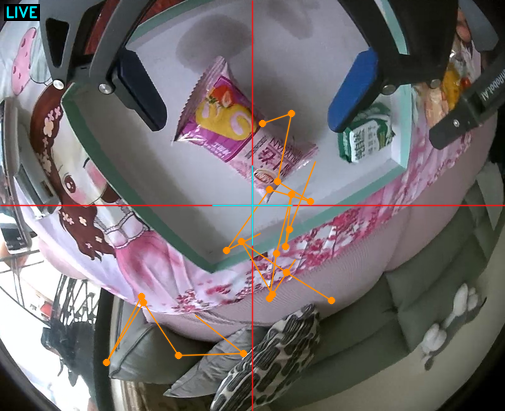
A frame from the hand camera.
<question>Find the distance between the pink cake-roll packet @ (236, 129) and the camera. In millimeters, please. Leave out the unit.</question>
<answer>114</answer>
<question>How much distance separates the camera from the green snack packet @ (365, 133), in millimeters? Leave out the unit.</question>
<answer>153</answer>
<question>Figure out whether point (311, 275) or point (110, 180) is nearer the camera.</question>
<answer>point (110, 180)</answer>
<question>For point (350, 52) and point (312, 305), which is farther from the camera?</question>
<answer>point (312, 305)</answer>
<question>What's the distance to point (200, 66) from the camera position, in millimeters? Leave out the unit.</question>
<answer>117</answer>
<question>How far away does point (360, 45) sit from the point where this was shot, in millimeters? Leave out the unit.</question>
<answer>125</answer>
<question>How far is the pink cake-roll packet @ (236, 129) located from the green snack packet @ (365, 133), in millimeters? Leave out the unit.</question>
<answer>124</answer>
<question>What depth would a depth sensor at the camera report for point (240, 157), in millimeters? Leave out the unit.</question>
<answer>125</answer>
